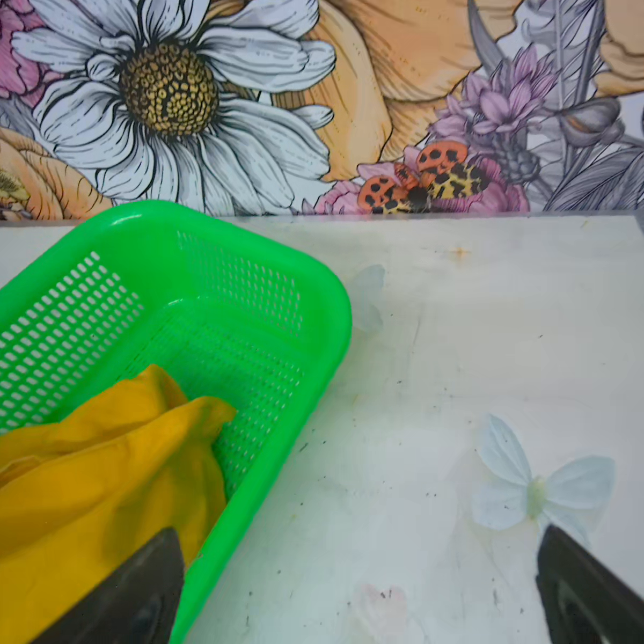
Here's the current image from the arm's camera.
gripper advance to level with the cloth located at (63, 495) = 0.099 meters
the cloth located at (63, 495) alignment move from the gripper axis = 0.180 meters to the left; 0.091 meters down
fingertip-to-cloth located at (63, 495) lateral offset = 0.180 meters to the left
